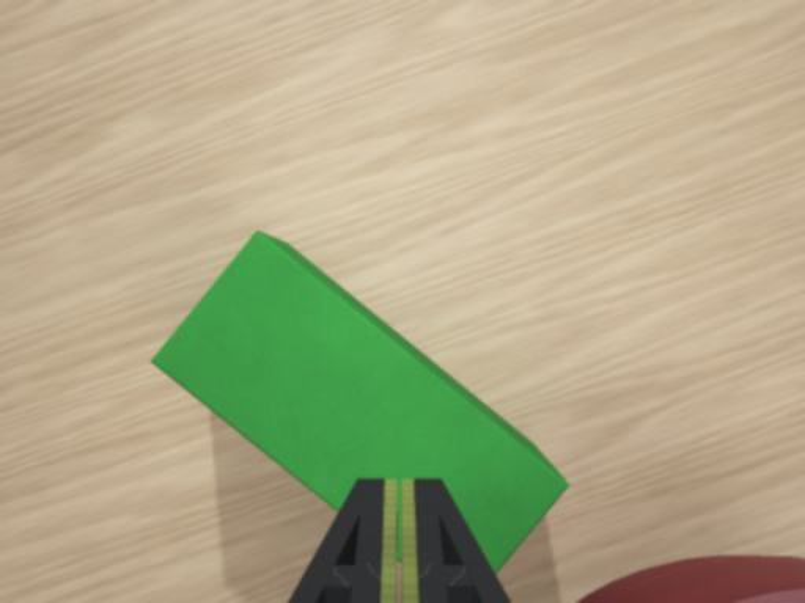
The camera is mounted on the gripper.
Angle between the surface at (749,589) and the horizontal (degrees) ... 83
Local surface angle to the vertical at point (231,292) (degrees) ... 90
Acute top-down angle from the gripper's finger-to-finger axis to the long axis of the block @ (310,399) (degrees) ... 39
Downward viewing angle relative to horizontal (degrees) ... 88
